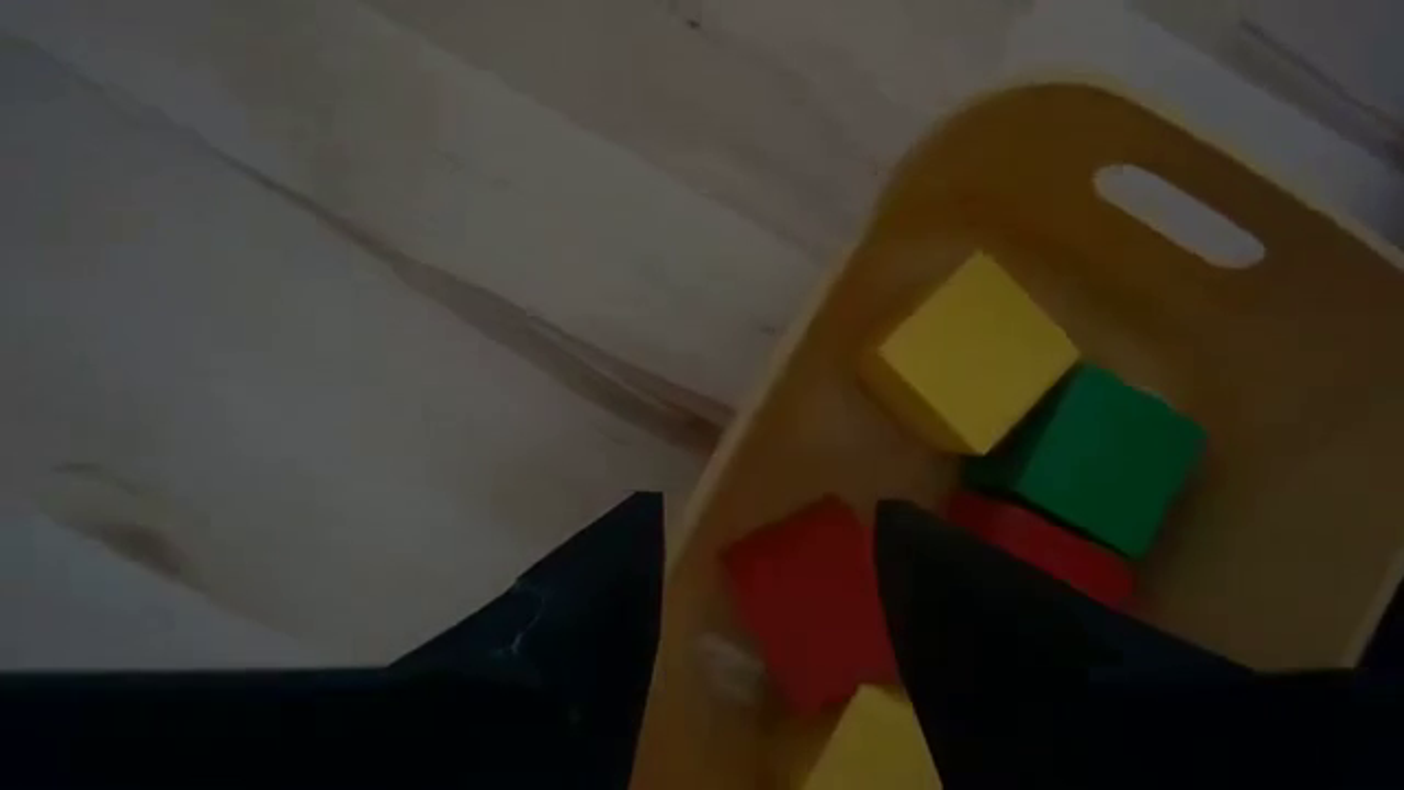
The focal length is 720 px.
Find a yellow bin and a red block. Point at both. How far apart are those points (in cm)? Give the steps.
Yellow bin: at (1032, 198), depth ≈ 14.0 cm
Red block: at (801, 597), depth ≈ 14.6 cm
Offset in the image plane ≈ 9.2 cm
Depth offset = 14.6 - 14.0 = 0.6 cm
Total distance = √(offset in the image plane² + depth offset²) = √(9.2² + 0.6²) = 9.2 cm
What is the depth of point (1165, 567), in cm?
15.2
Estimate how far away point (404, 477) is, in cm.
16.8
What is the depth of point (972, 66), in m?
0.172
